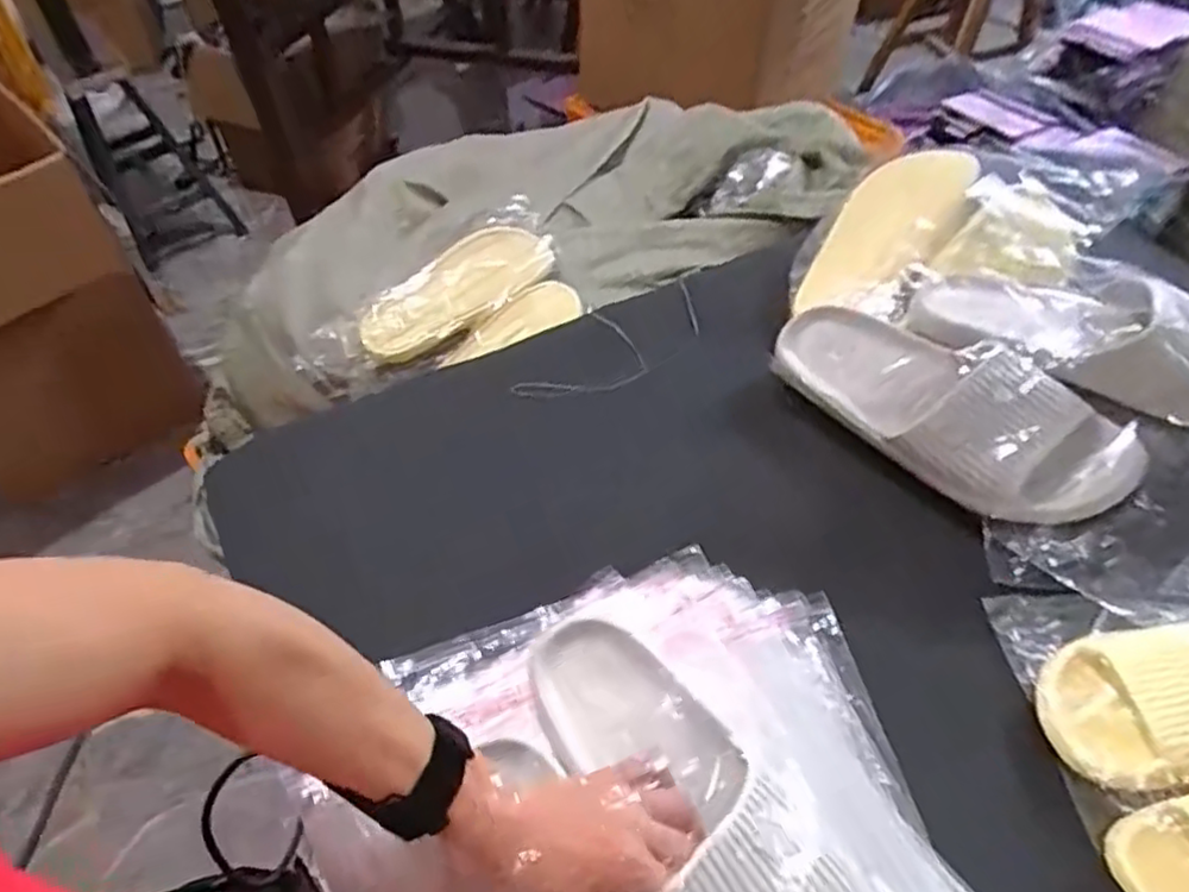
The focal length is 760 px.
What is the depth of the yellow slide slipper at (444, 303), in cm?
88.4
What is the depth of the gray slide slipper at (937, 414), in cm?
64.4
